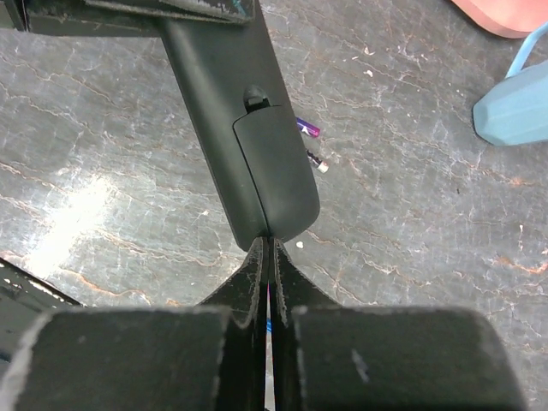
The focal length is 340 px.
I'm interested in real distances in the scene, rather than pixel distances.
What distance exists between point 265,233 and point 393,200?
0.828 feet

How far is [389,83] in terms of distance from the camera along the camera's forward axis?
37.2cm

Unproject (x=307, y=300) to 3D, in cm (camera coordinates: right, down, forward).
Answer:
(0.9, 2.3, 8.2)

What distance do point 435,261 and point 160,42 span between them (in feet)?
1.20

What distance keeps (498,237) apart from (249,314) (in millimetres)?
429

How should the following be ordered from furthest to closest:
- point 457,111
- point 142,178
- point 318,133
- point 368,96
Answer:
point 457,111, point 368,96, point 318,133, point 142,178

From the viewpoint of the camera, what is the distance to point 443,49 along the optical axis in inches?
15.44

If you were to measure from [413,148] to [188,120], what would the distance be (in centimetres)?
24.6

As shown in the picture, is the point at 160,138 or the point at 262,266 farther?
the point at 160,138

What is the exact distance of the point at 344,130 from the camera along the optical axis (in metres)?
0.35

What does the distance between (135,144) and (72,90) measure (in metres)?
0.07

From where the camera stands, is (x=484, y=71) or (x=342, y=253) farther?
(x=484, y=71)

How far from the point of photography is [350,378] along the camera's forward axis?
0.03 meters

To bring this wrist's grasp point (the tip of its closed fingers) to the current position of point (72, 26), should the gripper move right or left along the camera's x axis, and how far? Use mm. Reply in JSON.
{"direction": "left", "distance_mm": 73}

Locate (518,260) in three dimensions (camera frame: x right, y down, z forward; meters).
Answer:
(0.301, 0.067, 0.405)

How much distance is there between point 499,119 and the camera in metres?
0.35

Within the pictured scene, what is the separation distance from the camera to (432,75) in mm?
387

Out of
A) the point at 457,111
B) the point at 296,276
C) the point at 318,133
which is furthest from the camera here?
the point at 457,111

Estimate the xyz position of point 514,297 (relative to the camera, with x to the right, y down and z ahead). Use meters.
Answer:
(0.292, 0.111, 0.400)

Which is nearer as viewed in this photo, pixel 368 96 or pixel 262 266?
pixel 262 266

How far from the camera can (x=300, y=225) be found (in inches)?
6.28

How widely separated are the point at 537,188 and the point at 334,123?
0.933 ft

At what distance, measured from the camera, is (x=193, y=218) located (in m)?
0.31

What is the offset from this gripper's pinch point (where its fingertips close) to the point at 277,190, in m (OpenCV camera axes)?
(0.005, -0.025, 0.001)

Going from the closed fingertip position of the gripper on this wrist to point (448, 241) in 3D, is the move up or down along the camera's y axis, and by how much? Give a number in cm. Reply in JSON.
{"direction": "down", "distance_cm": 2.3}

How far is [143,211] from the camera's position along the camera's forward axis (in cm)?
30.2

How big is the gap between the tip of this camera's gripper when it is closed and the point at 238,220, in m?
0.02
